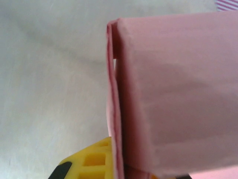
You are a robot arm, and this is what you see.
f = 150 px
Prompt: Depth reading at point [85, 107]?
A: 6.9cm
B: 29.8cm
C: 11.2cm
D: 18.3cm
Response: D

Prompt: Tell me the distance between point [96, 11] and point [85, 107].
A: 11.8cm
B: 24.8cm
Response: A

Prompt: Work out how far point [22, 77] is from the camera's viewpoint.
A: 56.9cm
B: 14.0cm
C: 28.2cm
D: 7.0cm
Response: B

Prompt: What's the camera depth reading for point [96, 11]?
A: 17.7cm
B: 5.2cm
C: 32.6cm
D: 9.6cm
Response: A

